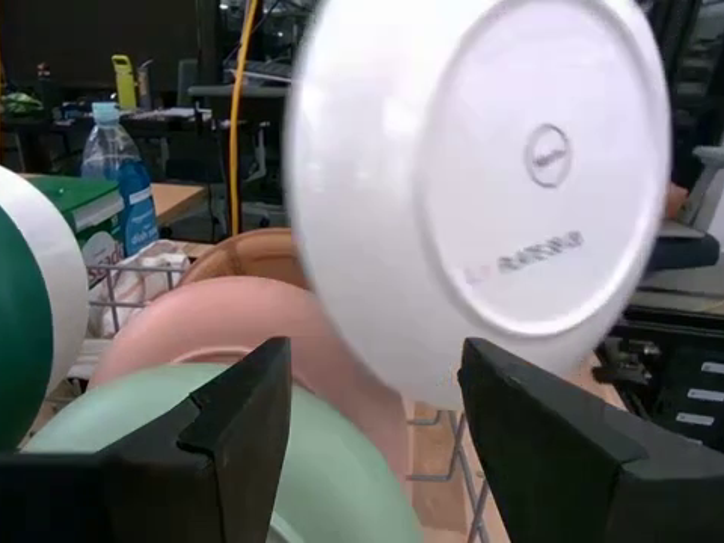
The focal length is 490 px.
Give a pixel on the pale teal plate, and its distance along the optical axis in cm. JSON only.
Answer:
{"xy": [331, 483], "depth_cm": 17.9}

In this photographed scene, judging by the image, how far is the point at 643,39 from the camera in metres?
0.229

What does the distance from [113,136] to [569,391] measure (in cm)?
67.3

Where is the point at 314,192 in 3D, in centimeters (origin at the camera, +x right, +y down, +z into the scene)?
(-2.0, -3.2, 19.8)

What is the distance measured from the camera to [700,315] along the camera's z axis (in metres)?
0.740

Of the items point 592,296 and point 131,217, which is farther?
point 131,217

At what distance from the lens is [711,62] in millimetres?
3186

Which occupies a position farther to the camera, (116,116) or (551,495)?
(116,116)

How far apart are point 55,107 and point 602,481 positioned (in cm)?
255.7

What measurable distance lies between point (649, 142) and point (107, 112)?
0.606m

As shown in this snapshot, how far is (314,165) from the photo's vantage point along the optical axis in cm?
19.6

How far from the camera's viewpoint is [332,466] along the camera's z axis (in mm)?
184

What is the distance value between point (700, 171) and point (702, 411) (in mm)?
1425

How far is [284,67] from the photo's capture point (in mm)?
1207

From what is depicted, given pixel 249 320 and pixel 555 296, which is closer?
pixel 555 296

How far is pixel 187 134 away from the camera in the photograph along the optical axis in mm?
2032

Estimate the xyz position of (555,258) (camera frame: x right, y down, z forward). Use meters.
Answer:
(0.082, -0.005, 0.216)

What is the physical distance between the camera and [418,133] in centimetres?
18.1
